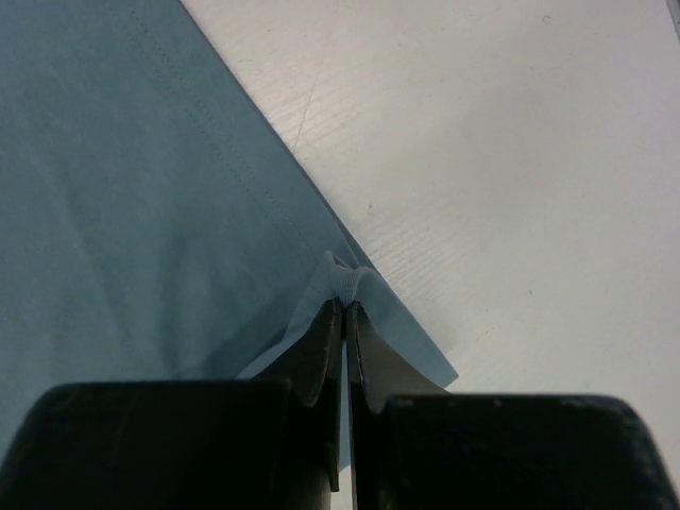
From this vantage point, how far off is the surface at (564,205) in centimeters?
21.3 centimetres
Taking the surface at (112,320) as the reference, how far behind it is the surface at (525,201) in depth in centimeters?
3.0 centimetres
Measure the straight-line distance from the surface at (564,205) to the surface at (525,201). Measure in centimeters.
2.3 centimetres
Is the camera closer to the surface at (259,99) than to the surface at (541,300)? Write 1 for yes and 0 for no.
1
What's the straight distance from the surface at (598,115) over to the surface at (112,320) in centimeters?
25.0 centimetres
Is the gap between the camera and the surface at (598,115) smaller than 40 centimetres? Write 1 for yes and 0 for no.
1
